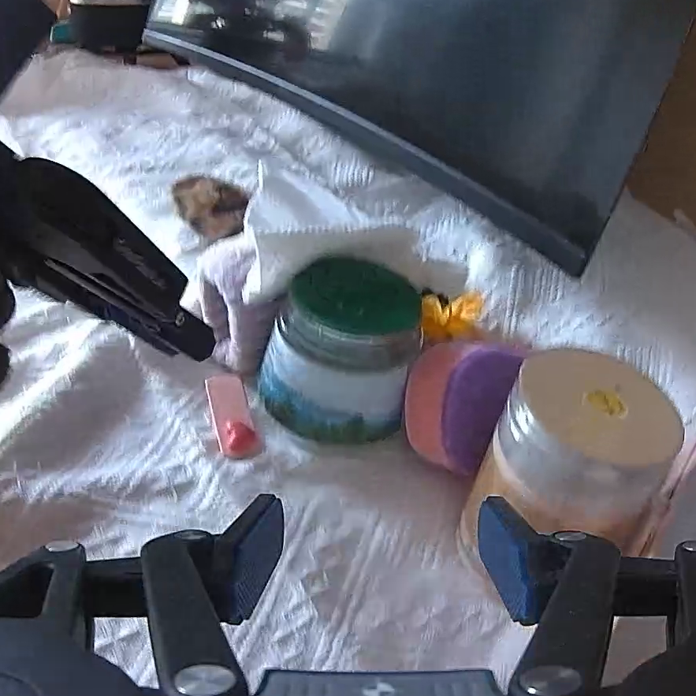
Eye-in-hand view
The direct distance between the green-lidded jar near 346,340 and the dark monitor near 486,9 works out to 10 inches.
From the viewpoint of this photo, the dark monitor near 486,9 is 13 inches away.
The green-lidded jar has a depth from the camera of 10 inches.
